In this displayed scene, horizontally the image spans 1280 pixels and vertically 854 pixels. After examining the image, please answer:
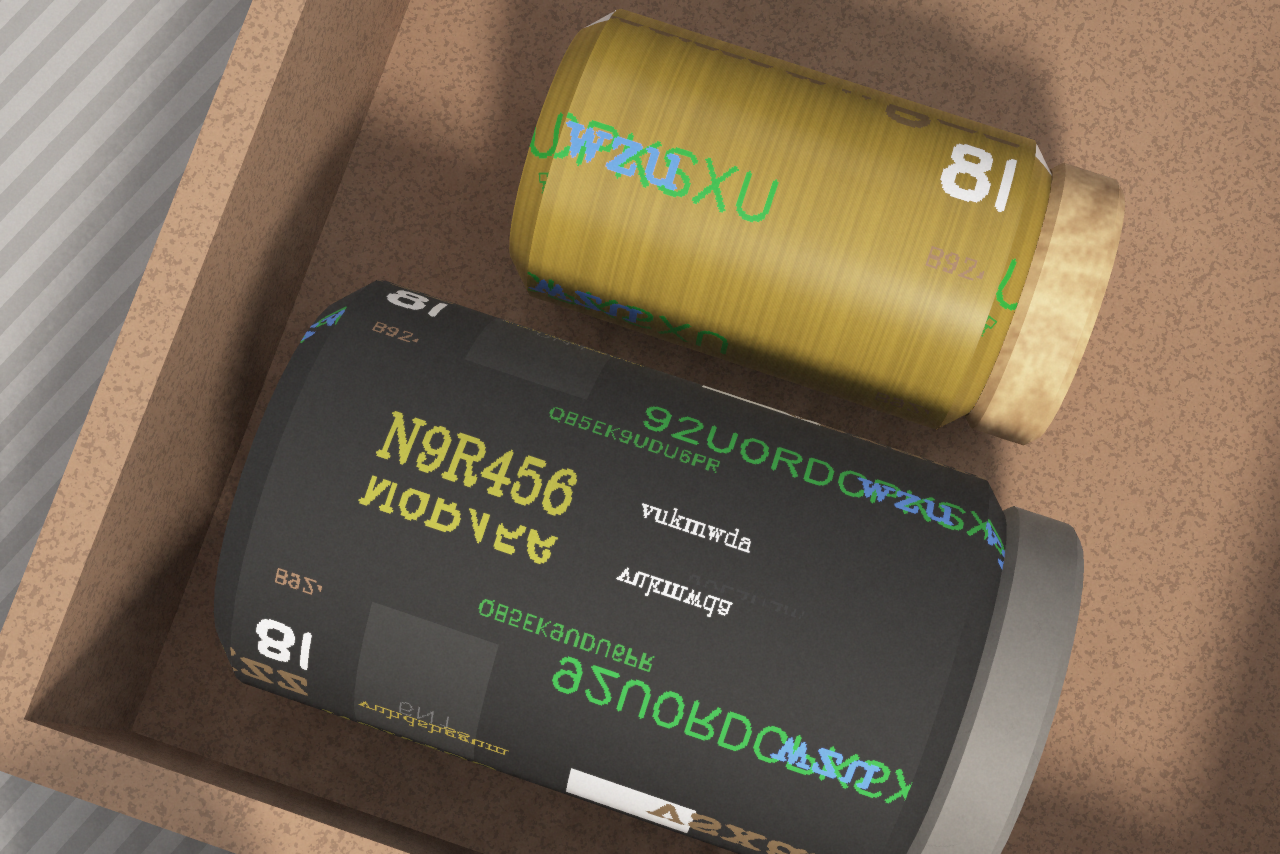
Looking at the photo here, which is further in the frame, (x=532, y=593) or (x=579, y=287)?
(x=579, y=287)

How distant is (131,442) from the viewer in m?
0.35

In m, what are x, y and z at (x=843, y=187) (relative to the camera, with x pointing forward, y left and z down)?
(0.365, -0.039, -0.046)

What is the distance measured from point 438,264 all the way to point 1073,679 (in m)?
0.17

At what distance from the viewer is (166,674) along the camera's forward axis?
40.9cm

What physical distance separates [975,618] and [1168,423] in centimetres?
11.0

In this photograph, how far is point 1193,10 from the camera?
0.44 meters

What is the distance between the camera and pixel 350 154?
1.412 ft

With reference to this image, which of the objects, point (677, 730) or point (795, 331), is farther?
point (795, 331)

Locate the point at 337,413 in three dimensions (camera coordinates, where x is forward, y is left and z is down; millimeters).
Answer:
(336, 53, -2)

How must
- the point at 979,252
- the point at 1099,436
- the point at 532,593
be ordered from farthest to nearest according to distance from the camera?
the point at 1099,436 > the point at 979,252 > the point at 532,593

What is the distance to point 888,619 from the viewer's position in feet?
1.08

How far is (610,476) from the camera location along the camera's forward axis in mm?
336

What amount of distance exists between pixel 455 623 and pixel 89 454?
0.07 m

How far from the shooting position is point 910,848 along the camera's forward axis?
0.34 meters

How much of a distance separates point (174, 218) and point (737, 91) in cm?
11.0

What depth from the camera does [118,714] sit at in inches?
15.50

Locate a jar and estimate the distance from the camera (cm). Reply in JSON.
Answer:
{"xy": [643, 588], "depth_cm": 33.0}
